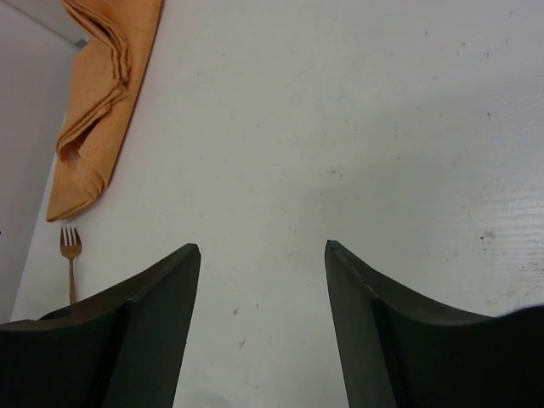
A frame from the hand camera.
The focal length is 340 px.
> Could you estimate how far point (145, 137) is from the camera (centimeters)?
That's 43.9 centimeters.
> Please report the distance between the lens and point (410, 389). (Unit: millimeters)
I'd estimate 63 millimeters.
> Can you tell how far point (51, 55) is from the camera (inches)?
Around 28.6 inches.
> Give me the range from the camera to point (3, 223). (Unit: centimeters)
Roughly 64.2 centimeters from the viewpoint.
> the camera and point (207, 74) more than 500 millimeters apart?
Nope
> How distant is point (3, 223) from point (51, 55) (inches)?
Best guess: 14.8 inches.
